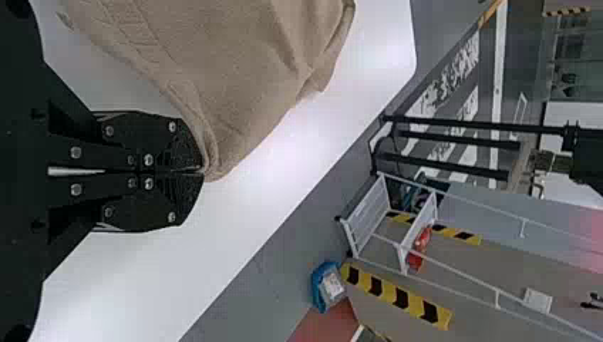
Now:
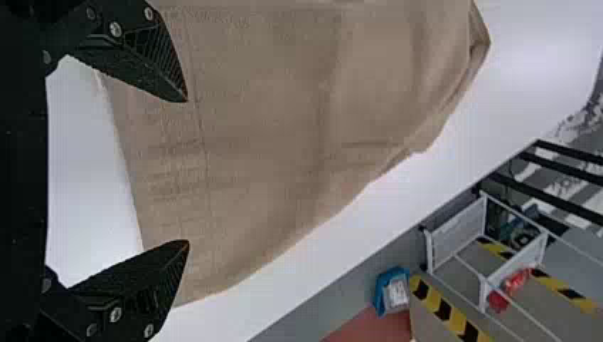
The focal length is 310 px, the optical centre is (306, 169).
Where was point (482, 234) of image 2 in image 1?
[390, 209]
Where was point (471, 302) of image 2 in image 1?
[395, 270]
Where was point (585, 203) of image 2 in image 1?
[459, 160]
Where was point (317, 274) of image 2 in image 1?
[224, 263]
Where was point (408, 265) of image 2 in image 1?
[336, 257]
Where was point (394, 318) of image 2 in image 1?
[336, 309]
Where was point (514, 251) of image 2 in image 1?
[416, 215]
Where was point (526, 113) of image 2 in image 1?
[372, 83]
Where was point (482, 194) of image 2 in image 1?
[380, 174]
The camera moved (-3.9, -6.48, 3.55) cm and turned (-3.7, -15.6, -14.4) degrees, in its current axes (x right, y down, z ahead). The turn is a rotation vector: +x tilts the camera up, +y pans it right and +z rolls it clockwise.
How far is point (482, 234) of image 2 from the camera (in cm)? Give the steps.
Match in image 1: (390, 209)
Lens distortion: small
With the camera's turn undone = (390, 209) rotated by (3.7, 15.6, 14.4) degrees = (476, 225)
Parallax in y = 225 - 234 = -9 px, too small to triangulate
Depth ≈ 232.3 cm
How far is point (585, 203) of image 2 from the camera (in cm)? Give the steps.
Match in image 1: (459, 160)
Lens distortion: small
With the camera's turn undone = (459, 160) rotated by (3.7, 15.6, 14.4) degrees = (582, 194)
Parallax in y = 194 - 203 = -9 px, too small to triangulate
Depth ≈ 338.8 cm
